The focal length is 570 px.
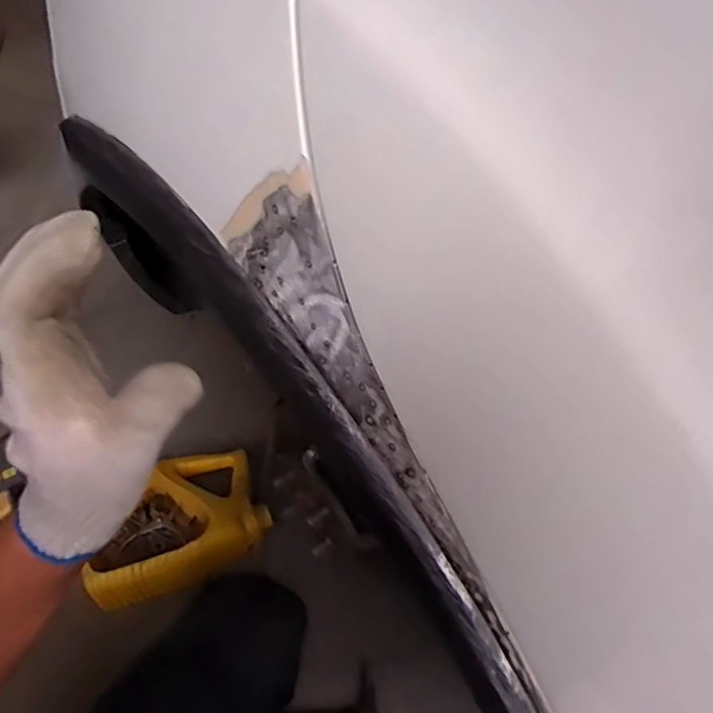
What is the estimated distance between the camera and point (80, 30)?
492 mm

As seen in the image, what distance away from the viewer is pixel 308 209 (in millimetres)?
230

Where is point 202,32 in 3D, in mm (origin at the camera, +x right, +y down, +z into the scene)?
(-146, -307, 544)

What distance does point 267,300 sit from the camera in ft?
0.89

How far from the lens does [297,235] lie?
24.0cm

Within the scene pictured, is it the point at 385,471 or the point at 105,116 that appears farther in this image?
the point at 105,116

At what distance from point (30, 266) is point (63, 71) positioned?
35.9cm

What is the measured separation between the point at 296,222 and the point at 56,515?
0.18 meters

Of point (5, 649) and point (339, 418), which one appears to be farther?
point (5, 649)

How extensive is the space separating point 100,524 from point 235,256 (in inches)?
5.89

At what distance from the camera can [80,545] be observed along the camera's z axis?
0.971 ft

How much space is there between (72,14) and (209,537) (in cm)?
70.9

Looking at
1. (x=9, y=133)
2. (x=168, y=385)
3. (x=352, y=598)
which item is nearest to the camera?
(x=168, y=385)

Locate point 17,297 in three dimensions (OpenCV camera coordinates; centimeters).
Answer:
(-14.4, -2.5, 24.5)

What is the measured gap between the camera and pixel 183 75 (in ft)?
1.87

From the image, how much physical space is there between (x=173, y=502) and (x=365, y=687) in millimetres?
481

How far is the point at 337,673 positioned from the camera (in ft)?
2.88

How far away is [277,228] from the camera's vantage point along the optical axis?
0.806ft

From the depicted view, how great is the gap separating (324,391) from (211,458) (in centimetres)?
85.1

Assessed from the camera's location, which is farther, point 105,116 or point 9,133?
point 9,133

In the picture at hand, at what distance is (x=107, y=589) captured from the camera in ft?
2.81

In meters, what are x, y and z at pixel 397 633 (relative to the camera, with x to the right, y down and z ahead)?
(0.065, 0.439, 0.908)

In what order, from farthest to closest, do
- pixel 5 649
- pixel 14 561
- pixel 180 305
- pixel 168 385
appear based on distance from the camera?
pixel 180 305
pixel 5 649
pixel 14 561
pixel 168 385
